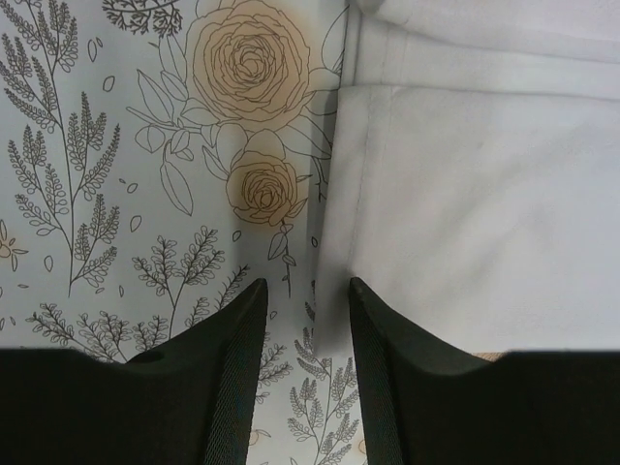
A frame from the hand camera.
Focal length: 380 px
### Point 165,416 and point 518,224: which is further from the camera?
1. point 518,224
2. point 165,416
1.

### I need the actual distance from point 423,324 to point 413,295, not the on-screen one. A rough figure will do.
15 mm

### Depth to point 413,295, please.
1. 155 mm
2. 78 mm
1.

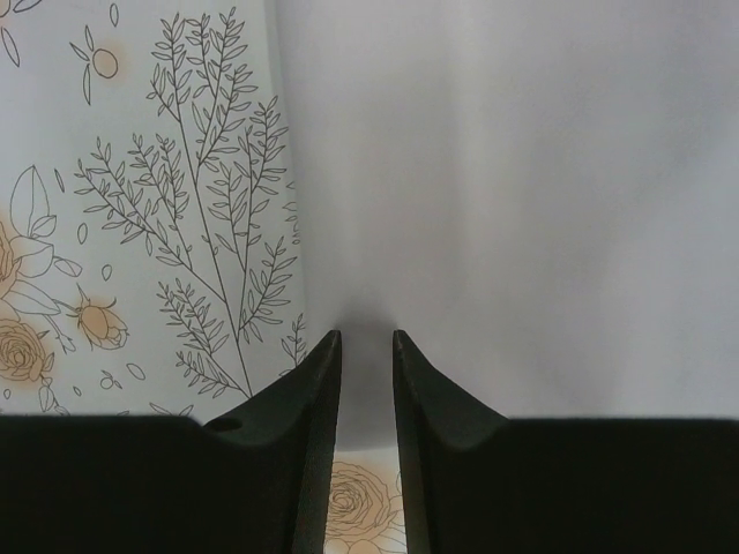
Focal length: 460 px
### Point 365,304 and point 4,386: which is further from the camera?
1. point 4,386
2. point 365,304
1.

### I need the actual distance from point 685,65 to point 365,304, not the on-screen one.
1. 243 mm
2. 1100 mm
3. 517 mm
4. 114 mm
4.

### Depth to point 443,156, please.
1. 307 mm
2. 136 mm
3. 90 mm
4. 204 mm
2.

